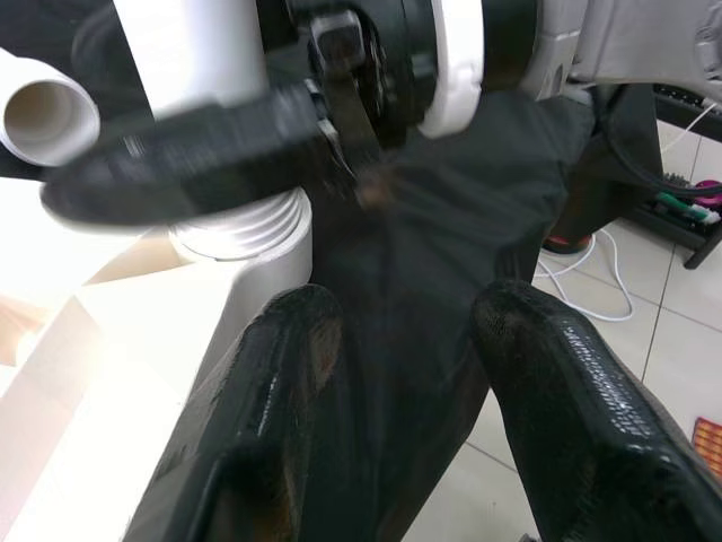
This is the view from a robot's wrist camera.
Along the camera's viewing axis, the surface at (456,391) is 6.6 inches out.
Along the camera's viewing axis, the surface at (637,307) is 39.1 inches out.
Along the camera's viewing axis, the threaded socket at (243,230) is 5.9 inches out.
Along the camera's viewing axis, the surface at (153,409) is 5.8 inches out.
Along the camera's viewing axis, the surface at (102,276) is 6.4 inches out.
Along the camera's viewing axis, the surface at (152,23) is 4.3 inches out.
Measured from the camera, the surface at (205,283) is 6.1 inches away.
